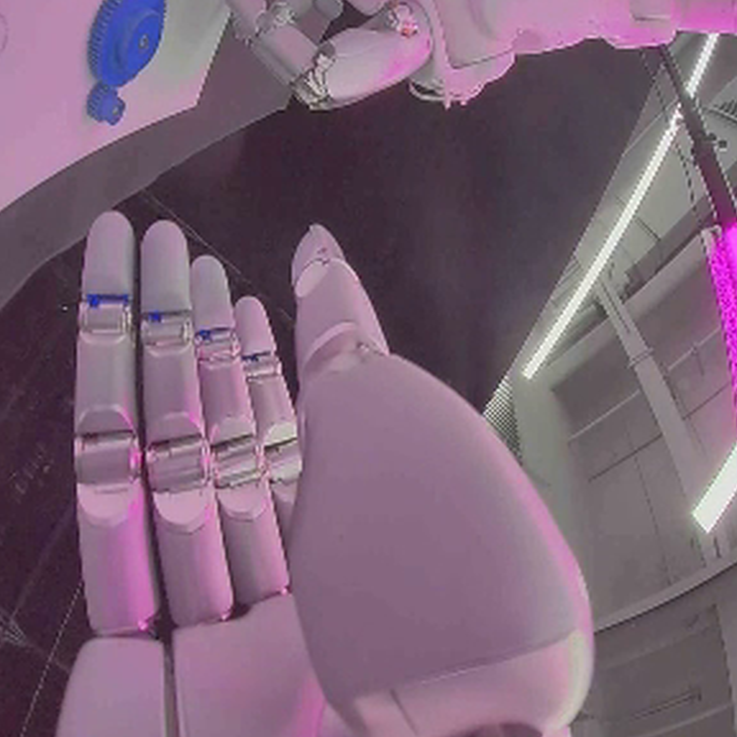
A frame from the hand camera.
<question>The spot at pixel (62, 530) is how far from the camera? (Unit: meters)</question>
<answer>0.474 m</answer>
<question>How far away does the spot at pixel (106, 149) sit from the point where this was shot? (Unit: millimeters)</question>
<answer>207 mm</answer>
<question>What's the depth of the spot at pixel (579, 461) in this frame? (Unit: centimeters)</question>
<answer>241.3 cm</answer>
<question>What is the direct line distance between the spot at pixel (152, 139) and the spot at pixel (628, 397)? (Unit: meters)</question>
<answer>3.079 m</answer>
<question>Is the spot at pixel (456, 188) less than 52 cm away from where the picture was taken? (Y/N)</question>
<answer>N</answer>
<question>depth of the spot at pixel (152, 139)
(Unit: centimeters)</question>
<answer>26.8 cm</answer>
